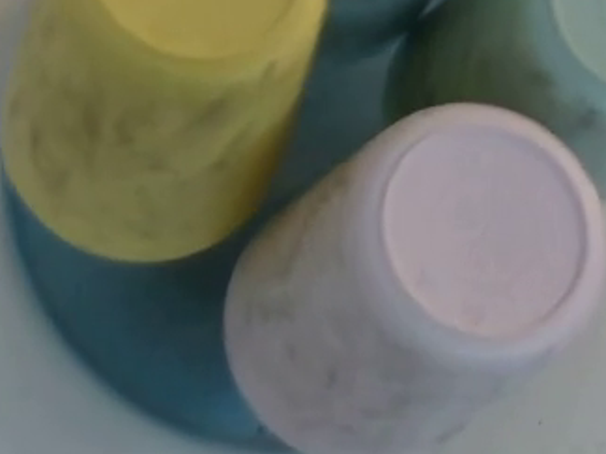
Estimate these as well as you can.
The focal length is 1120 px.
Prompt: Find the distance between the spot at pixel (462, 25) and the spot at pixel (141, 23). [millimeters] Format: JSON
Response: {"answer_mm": 98}

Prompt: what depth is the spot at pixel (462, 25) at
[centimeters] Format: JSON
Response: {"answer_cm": 29.3}

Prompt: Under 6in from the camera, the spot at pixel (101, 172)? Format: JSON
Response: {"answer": false}

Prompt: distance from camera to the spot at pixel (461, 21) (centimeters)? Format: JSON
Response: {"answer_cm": 29.4}

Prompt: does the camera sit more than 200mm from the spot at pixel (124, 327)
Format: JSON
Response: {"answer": true}

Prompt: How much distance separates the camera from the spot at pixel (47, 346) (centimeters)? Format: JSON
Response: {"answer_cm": 34.7}

